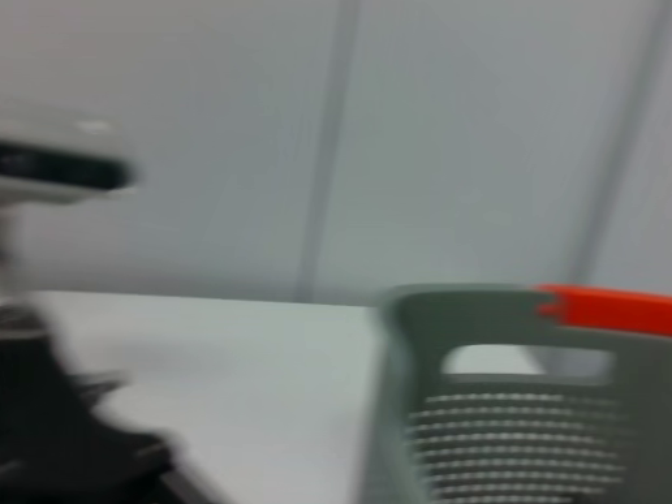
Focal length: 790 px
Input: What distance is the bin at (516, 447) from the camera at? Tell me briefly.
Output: It's roughly 0.508 m from the lens.
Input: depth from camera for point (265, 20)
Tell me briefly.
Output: Looks like 0.689 m.
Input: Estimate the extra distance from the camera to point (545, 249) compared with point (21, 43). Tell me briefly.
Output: By about 0.182 m.
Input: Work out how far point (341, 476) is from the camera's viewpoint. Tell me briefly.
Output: I'd say 0.572 m.
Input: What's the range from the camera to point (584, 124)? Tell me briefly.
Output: I'd say 0.794 m.
